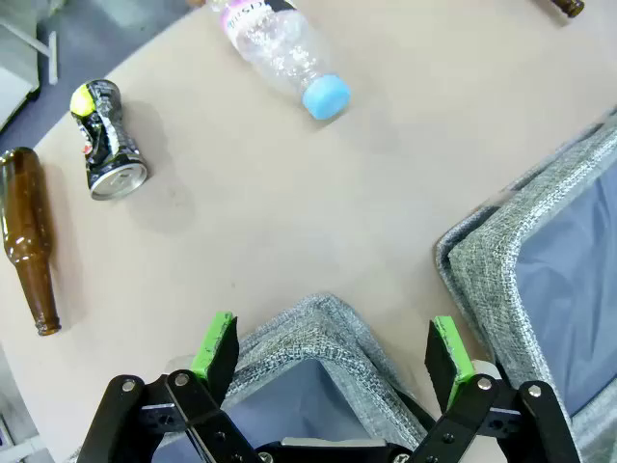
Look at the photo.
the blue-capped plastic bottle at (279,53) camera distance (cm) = 25
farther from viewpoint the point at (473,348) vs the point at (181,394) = point at (473,348)
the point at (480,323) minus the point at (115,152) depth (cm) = -6
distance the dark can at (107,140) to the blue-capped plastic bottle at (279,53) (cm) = 15
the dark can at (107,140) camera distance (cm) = 24
